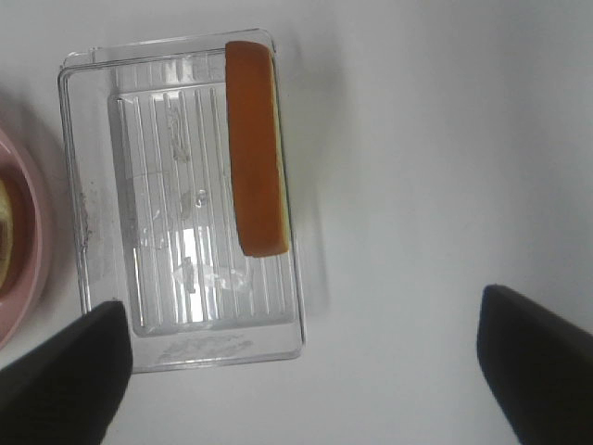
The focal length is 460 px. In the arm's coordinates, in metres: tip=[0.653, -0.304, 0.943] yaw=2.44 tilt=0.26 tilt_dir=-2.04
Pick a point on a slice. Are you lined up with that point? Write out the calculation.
Slice: pixel (254, 127)
Where the gripper would land: (308, 219)
Error right in the picture: about -0.022 m
Error up in the picture: about 0.056 m
Picture right, in the arm's axes = (cos(yaw), sin(yaw)) = (cos(2.44), sin(2.44)) = (-0.764, 0.645)
Picture up, in the arm's axes = (-sin(yaw), cos(yaw)) = (-0.645, -0.764)
Move = error right * picture right + error up * picture up = -0.022 * (-0.764, 0.645) + 0.056 * (-0.645, -0.764) = (-0.019, -0.057) m
New position = tip + move = (0.653, -0.304) + (-0.019, -0.057) = (0.634, -0.361) m
Distance to move = sqrt((-0.019)^2 + (-0.057)^2) = 0.060 m
Lined up (within 0.02 m)? 0.060 >= 0.02, so no
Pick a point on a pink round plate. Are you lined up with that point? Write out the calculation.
Pink round plate: pixel (19, 300)
Where the gripper would land: (308, 219)
Error right in the picture: about -0.196 m
Error up in the picture: about -0.055 m
Picture right, in the arm's axes = (cos(yaw), sin(yaw)) = (cos(2.44), sin(2.44)) = (-0.764, 0.645)
Picture up, in the arm's axes = (-sin(yaw), cos(yaw)) = (-0.645, -0.764)
Move = error right * picture right + error up * picture up = -0.196 * (-0.764, 0.645) + (-0.055) * (-0.645, -0.764) = (0.185, -0.084) m
New position = tip + move = (0.653, -0.304) + (0.185, -0.084) = (0.838, -0.388) m
Distance to move = sqrt(0.185^2 + (-0.084)^2) = 0.203 m
Lined up (within 0.02 m)? 0.203 >= 0.02, so no
